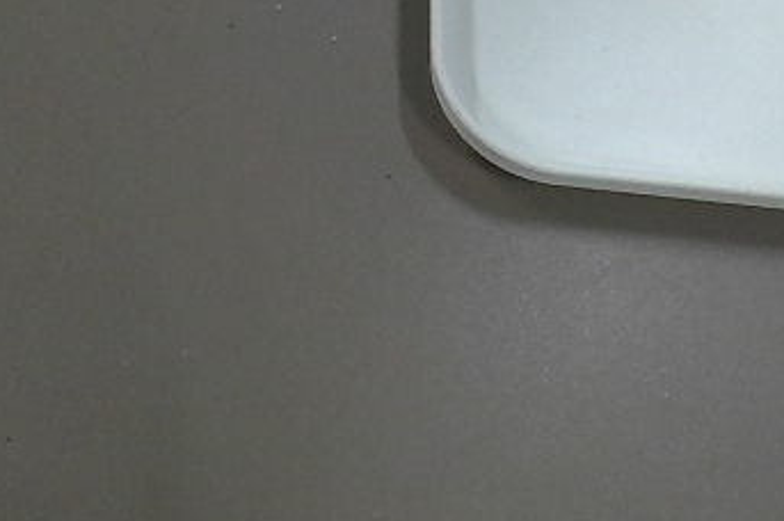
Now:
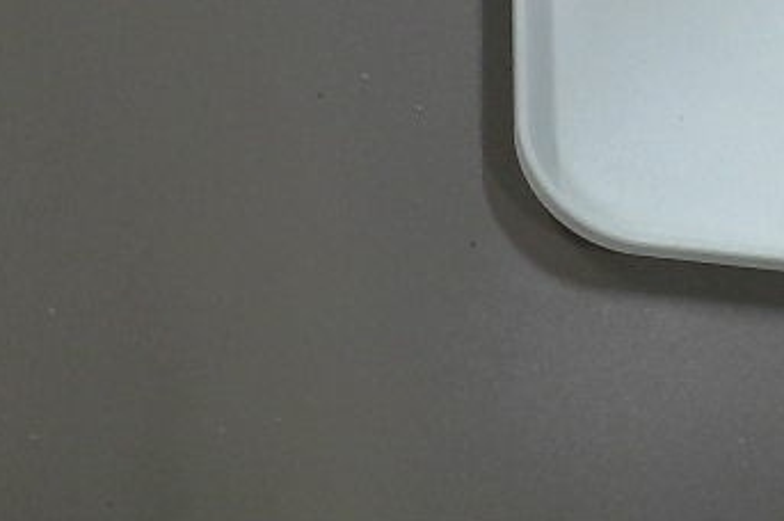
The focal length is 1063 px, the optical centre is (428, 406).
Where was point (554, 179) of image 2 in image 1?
[471, 109]
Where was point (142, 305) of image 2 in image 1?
[39, 237]
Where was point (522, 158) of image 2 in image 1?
[437, 88]
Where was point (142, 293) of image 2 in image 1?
[39, 226]
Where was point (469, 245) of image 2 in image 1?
[383, 176]
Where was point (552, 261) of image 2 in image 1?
[469, 192]
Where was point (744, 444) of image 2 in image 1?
[667, 376]
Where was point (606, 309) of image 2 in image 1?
[526, 241]
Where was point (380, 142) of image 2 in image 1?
[291, 72]
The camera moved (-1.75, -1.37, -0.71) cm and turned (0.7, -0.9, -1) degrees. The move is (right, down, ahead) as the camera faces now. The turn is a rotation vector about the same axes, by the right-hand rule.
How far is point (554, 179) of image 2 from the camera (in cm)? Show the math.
In image 1: (471, 109)
Lens distortion: small
Corrected for the turn = (471, 109) rotated by (-0.7, 0.9, 1) degrees = (493, 124)
Shift in x = 493 − 554 = -61 px
Pixels from centre = 493 − 428 = 65 px
Depth = (focal length × move right − pixels from centre × move ahead) / shift = (1063 × (-1.75) − 65 × (-0.71)) / (-61) = (-1860.25 − (-46.15)) / (-61) = -1814.1 / (-61) = 29.7 cm
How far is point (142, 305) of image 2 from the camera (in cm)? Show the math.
In image 1: (39, 237)
Lens distortion: small
Corrected for the turn = (39, 237) rotated by (-0.7, 0.9, 1) degrees = (61, 245)
Shift in x = 61 − 142 = -81 px
Pixels from centre = 61 − 428 = -367 px
Depth = (focal length × move right − pixels from centre × move ahead) / shift = (1063 × (-1.75) − (-367) × (-0.71)) / (-81) = (-1860.25 − 260.57) / (-81) = -2120.82 / (-81) = 26.2 cm
